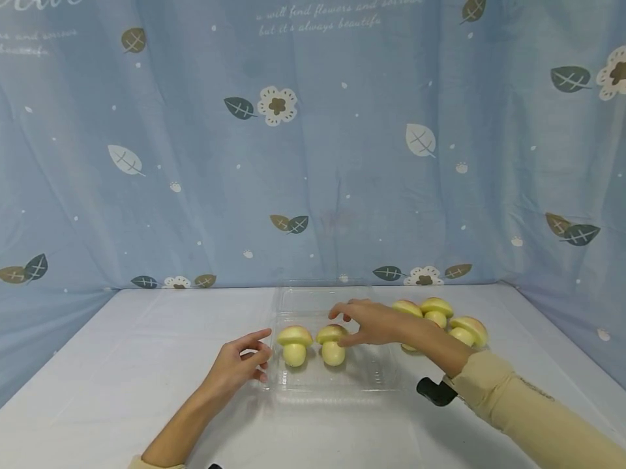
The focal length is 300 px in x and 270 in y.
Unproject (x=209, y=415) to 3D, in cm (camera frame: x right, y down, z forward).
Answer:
(-13.7, 26.5, 38.8)

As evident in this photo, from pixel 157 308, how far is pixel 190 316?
10.0cm

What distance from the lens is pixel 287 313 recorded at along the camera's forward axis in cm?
62.8

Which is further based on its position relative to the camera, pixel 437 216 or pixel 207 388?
pixel 437 216

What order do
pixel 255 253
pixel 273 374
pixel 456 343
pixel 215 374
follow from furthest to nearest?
pixel 255 253 → pixel 273 374 → pixel 215 374 → pixel 456 343

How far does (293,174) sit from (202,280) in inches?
15.05

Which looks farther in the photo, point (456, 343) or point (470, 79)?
point (470, 79)

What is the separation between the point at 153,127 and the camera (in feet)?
1.956

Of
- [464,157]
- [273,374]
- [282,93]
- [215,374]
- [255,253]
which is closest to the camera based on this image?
[215,374]

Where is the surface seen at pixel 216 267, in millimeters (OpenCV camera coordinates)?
(-244, 91, 744)

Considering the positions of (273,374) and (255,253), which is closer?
(273,374)

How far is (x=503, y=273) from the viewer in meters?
0.768

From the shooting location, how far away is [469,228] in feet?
2.360

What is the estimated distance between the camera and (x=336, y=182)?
2.176 ft

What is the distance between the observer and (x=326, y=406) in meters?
0.475

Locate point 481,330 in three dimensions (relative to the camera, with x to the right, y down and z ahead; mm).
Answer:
(300, 192, 567)

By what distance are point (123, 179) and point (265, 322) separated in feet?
1.508

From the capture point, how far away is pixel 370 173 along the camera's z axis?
25.80 inches

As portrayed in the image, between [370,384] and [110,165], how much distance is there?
69.8 cm

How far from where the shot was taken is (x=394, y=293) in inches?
28.01

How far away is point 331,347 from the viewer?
0.535 metres

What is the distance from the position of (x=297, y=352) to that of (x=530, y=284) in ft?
1.803

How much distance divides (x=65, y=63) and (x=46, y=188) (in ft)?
0.878
